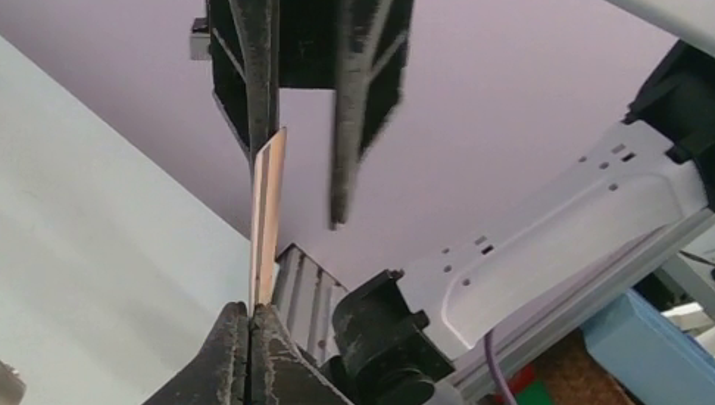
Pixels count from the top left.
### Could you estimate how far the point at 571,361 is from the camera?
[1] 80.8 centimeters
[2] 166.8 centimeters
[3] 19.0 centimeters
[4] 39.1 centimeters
[1] 80.8 centimeters

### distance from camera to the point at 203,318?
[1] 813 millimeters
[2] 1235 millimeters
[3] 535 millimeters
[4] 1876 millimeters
[3] 535 millimeters

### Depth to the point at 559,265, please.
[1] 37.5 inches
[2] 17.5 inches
[2] 17.5 inches

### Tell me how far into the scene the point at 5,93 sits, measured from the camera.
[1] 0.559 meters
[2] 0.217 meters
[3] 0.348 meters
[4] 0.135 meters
[1] 0.559 meters

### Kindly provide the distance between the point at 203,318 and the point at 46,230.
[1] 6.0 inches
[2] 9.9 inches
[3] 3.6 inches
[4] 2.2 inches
[1] 6.0 inches

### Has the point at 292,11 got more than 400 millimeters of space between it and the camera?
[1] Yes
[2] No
[2] No

